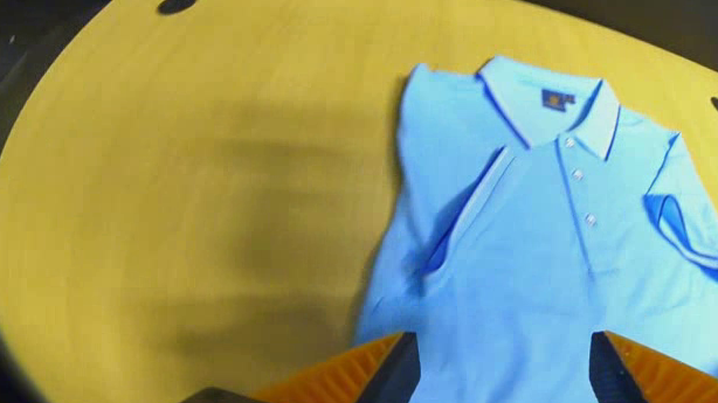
How much is the distance from point x=639, y=148 to the light blue polo shirt at x=537, y=283? Measure in centimetres.
Answer:
Roughly 22 centimetres
Range to the light blue polo shirt at x=537, y=283? Measure in centimetres.
Answer:
Roughly 24 centimetres
How much distance lies between point x=343, y=284 and point x=255, y=0, point to point? Measure in centimetres.
Answer:
Roughly 38 centimetres
Of point x=465, y=301 and point x=639, y=148, which has the smaller depth?
Answer:
Point x=465, y=301
How far does the camera sit from point x=343, y=284? Measure in centimetres.
Answer:
Roughly 24 centimetres
